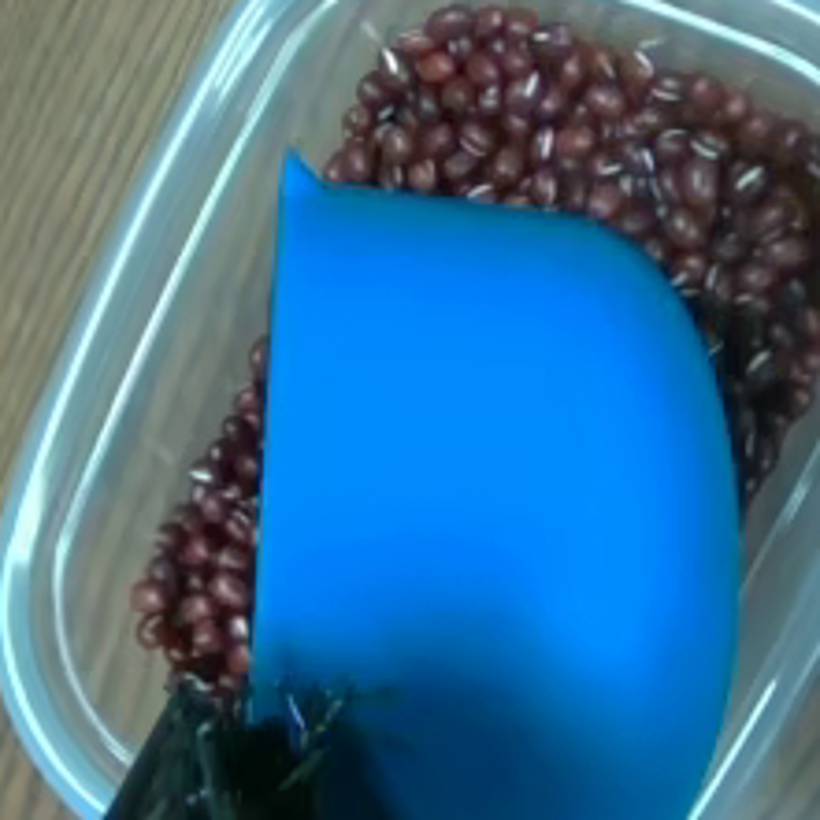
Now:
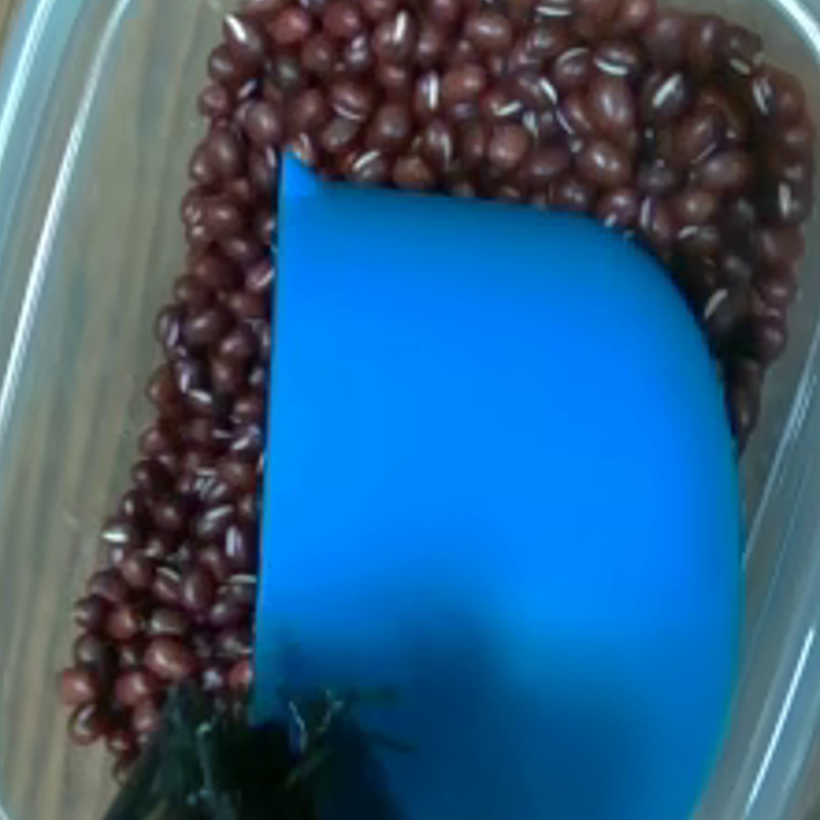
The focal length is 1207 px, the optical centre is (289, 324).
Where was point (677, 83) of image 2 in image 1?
[758, 173]
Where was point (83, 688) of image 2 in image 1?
[154, 600]
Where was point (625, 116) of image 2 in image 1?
[709, 193]
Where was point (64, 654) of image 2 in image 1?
[141, 569]
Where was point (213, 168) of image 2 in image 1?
[345, 175]
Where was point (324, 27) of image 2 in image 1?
[466, 73]
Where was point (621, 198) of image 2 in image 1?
[693, 260]
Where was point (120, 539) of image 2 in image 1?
[204, 479]
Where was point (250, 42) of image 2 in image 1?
[400, 75]
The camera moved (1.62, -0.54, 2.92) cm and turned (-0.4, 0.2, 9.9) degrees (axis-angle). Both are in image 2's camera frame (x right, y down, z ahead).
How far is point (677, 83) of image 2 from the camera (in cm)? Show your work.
Match in image 1: (758, 173)
Lens distortion: small
Corrected for the turn = (758, 173) rotated by (0.4, -0.2, -9.9) degrees = (720, 87)
Shift in x = 720 - 677 = 43 px
Pixels from centre = 720 - 289 = 431 px
Depth = (focal length * move right - pixels from centre * move ahead) / shift = (1207 * 1.62 - 431 * 2.92) / 43 = (1955.34 - 1258.52) / 43 = 696.82 / 43 = 16.2 cm
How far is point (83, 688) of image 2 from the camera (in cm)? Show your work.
Match in image 1: (154, 600)
Lens distortion: small
Corrected for the turn = (154, 600) rotated by (0.4, -0.2, -9.9) degrees = (199, 611)
Shift in x = 199 - 83 = 116 px
Pixels from centre = 199 - 289 = -90 px
Depth = (focal length * move right - pixels from centre * move ahead) / shift = (1207 * 1.62 - (-90) * 2.92) / 116 = (1955.34 - (-262.8)) / 116 = 2218.14 / 116 = 19.1 cm
